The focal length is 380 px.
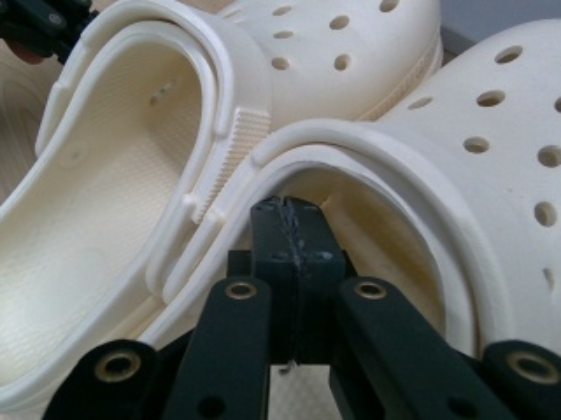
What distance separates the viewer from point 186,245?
0.118 meters

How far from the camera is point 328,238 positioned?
0.282 ft

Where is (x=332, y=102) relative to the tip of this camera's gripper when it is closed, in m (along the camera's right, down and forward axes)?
(0.018, -0.045, 0.026)

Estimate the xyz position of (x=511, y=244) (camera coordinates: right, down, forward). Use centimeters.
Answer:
(5.4, 0.8, 9.4)

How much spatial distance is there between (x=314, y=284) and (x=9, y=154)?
0.248 metres

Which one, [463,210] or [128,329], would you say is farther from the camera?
[128,329]

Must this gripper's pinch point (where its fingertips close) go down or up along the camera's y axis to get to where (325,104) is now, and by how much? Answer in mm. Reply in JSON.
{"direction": "up", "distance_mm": 44}

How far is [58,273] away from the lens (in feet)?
0.497

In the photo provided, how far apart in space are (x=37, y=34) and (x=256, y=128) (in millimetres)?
123

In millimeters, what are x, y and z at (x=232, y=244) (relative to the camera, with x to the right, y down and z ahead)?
(-12, 8, 94)

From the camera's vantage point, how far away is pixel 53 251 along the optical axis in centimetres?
15.3

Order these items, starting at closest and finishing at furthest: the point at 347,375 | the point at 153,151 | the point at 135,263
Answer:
the point at 347,375
the point at 135,263
the point at 153,151

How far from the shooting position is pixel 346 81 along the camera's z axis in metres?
0.141

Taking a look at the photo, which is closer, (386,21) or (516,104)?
(516,104)

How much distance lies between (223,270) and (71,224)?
96 millimetres

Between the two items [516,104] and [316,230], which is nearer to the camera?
[316,230]

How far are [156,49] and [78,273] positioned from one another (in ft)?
0.314

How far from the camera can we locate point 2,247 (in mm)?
145

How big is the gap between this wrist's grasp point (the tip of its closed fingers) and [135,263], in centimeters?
4.9

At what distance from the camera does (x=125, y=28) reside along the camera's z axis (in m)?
0.126

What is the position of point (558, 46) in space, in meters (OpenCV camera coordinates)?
(0.094, -0.056, 0.137)

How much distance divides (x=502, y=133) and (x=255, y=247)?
90mm

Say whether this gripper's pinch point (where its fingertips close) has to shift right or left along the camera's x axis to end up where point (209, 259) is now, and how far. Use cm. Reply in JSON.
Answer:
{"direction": "left", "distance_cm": 1.9}

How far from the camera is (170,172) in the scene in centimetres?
17.6

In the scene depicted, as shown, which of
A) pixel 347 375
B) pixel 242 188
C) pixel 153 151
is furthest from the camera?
pixel 153 151

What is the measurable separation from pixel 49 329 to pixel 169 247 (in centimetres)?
7.1

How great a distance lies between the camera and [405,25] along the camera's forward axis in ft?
0.499
